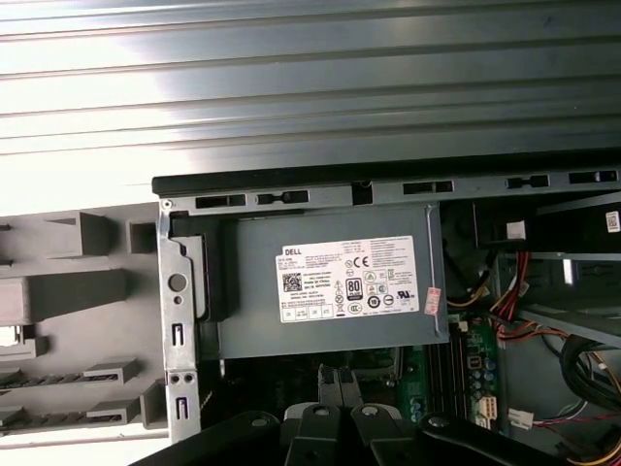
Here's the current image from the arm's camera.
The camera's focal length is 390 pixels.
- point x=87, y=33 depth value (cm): 38
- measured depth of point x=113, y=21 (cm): 38
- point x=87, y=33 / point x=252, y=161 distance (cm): 21
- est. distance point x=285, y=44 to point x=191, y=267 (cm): 28
